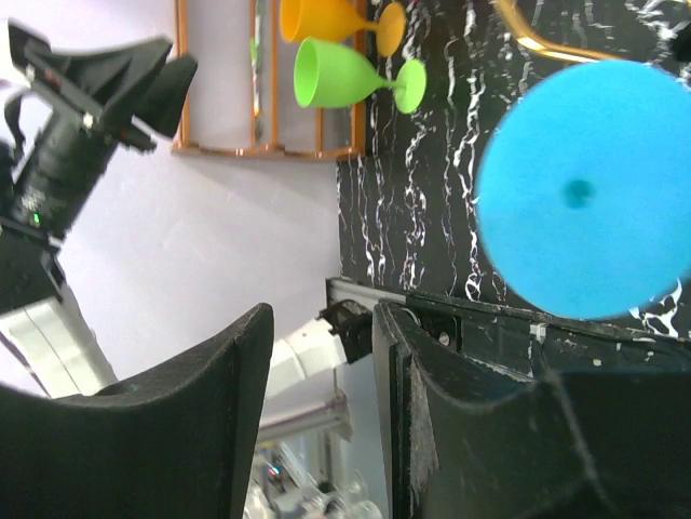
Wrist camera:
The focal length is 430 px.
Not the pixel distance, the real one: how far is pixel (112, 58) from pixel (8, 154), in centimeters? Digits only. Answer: 12.3
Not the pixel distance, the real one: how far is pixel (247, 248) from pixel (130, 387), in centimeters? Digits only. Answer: 78.7
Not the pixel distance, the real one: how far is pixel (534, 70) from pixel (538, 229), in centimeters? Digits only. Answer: 37.6
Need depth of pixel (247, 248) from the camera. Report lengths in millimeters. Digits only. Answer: 846
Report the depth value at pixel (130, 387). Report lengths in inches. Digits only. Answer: 3.0
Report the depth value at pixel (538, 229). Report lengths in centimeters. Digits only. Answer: 13.9
